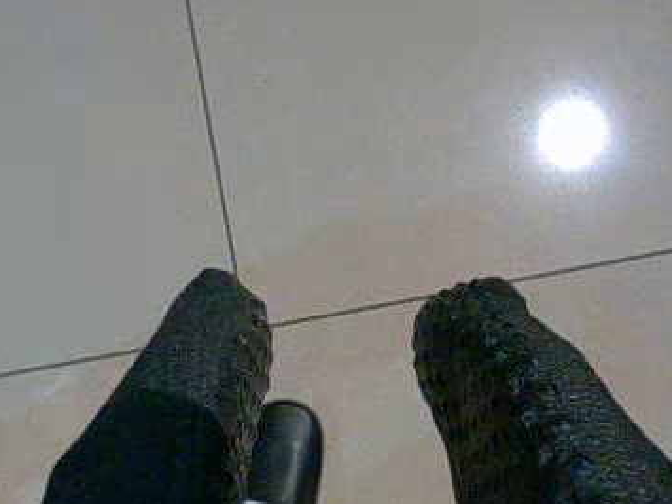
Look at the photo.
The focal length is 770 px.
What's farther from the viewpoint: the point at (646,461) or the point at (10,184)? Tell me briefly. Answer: The point at (10,184) is further.
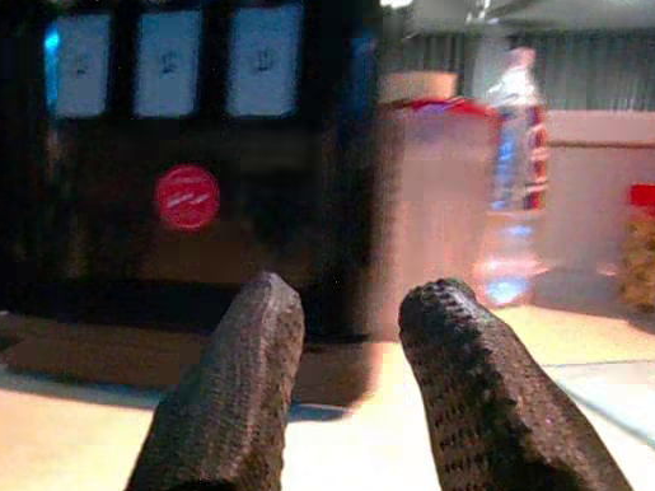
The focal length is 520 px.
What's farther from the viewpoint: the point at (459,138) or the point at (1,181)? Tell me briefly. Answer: The point at (459,138) is further.
